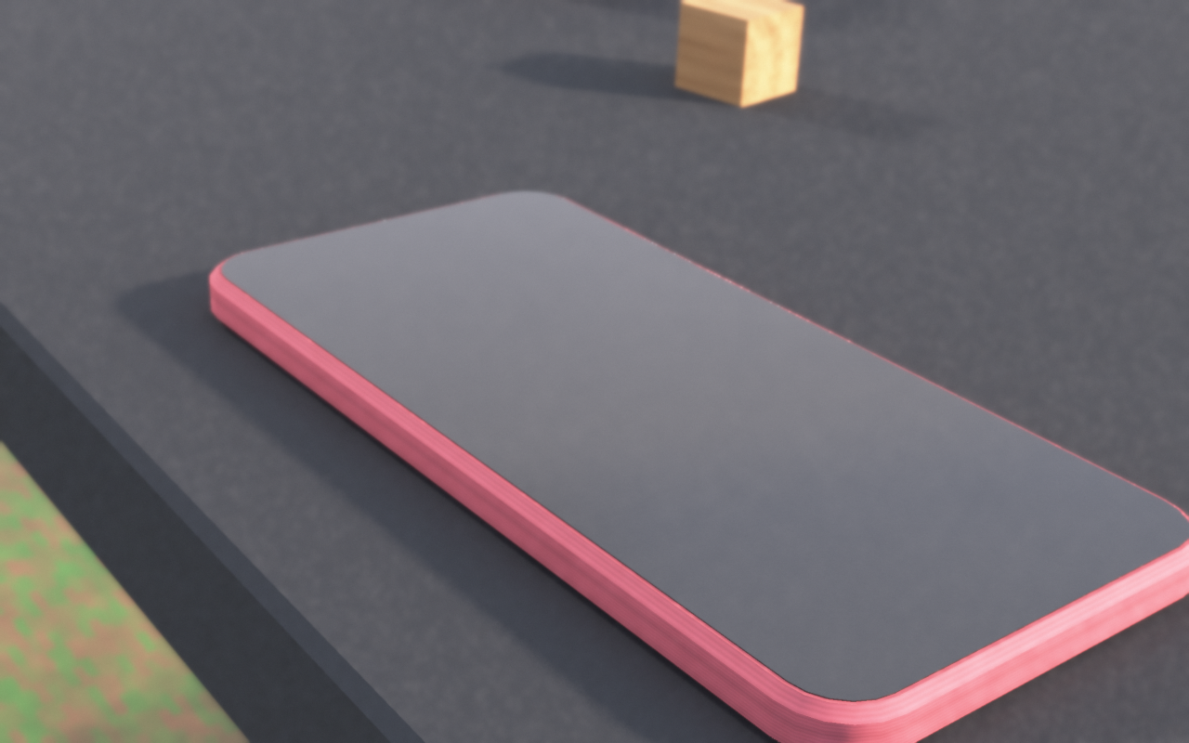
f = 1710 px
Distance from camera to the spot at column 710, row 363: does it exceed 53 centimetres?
Nope.
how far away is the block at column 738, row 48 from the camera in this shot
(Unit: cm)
40.0 centimetres.
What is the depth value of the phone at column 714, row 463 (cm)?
23.3 centimetres.
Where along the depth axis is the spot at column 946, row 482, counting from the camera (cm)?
23.1 centimetres.
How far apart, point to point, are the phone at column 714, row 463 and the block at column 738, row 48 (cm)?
18.9 centimetres.
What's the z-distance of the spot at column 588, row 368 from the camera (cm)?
25.8 centimetres.
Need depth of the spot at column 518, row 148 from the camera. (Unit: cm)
37.1 centimetres.
